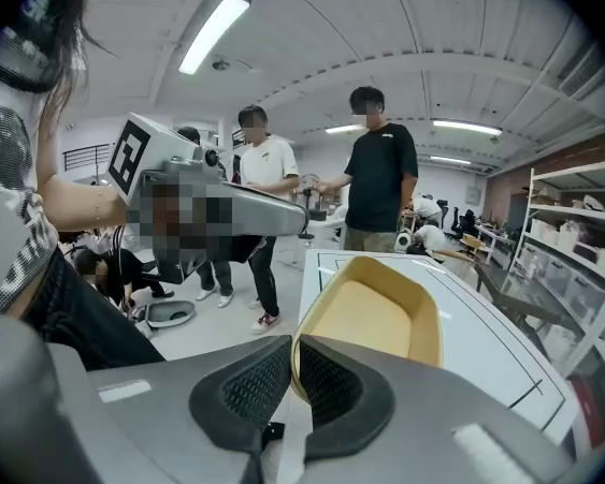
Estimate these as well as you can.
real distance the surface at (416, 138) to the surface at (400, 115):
1.54 metres
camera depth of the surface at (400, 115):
2.78 metres
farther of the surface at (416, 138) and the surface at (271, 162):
the surface at (416, 138)
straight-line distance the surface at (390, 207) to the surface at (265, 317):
1.24 metres
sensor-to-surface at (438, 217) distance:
3.08 metres
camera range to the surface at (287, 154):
1.07 metres
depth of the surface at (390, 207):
1.00 metres
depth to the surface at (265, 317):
1.23 metres
